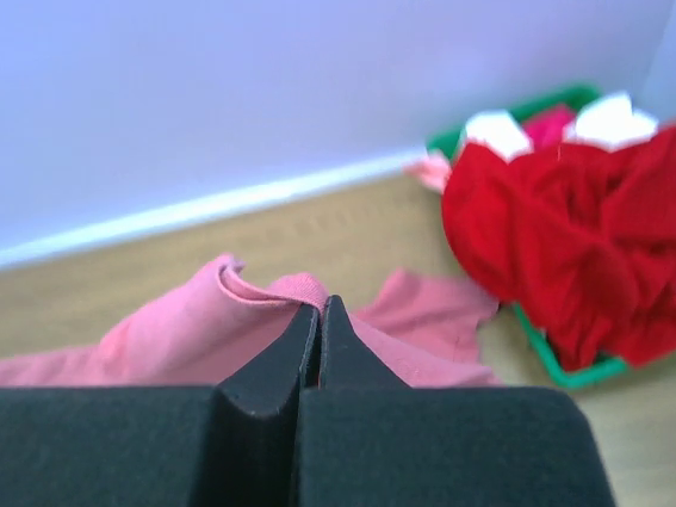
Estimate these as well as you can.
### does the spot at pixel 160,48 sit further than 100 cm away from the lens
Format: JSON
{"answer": false}

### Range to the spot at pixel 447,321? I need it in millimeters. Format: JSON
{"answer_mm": 574}

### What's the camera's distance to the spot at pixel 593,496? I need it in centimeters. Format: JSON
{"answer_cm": 3.0}

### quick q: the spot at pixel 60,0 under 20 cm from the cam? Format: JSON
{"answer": false}

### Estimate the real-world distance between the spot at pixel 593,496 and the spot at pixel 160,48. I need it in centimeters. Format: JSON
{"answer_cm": 61.5}

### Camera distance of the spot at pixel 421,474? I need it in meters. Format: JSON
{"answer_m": 0.030}

